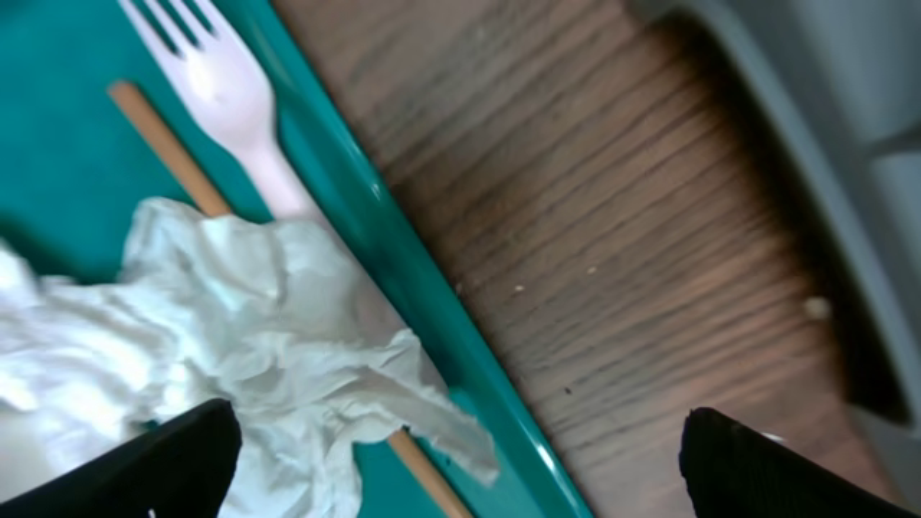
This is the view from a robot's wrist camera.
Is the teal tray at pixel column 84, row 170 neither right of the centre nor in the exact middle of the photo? yes
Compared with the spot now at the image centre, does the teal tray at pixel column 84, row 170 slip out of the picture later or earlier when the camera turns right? earlier
